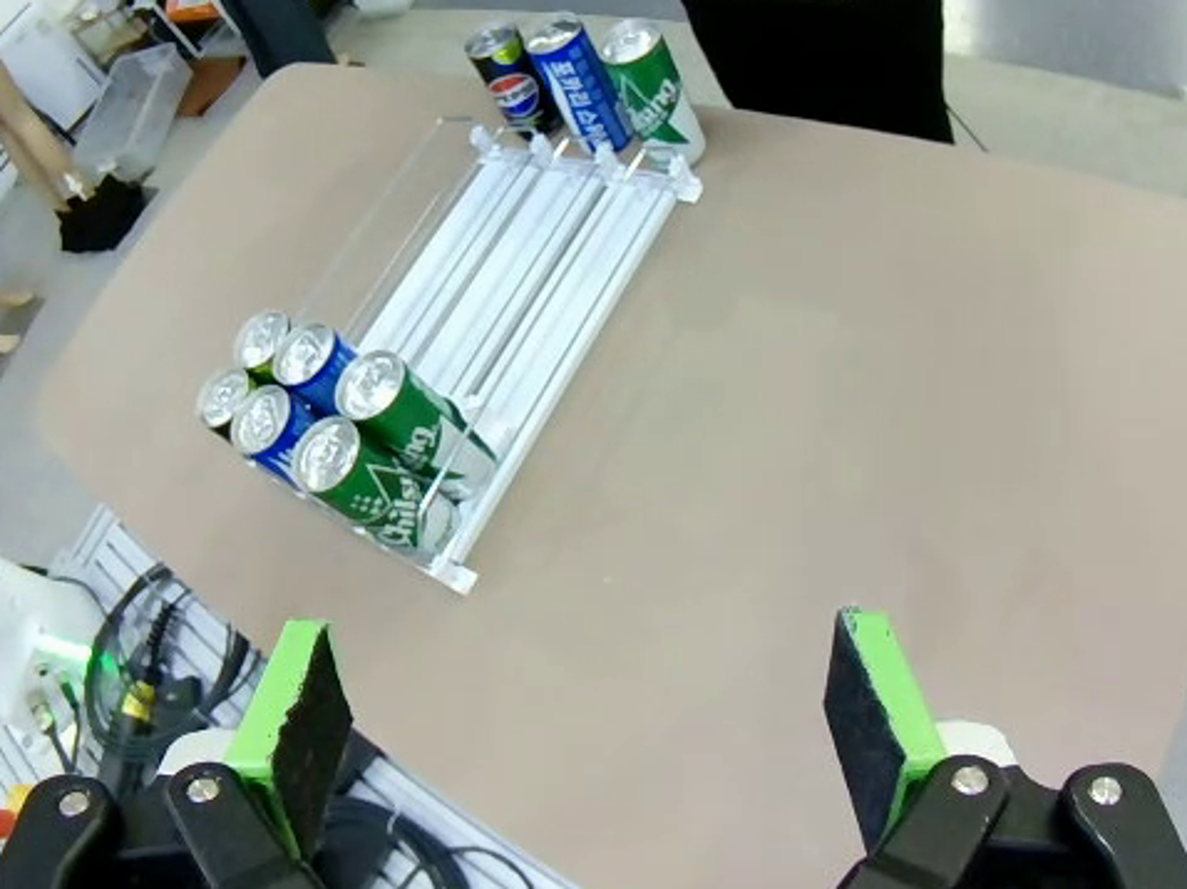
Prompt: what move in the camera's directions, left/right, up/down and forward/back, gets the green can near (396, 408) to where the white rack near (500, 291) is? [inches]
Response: right by 1.7, up by 3.4, forward by 8.0

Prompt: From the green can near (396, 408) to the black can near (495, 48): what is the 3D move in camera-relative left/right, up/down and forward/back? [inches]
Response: right by 1.3, up by 11.9, forward by 8.2

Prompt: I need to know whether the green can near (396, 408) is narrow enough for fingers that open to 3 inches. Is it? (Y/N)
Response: Y

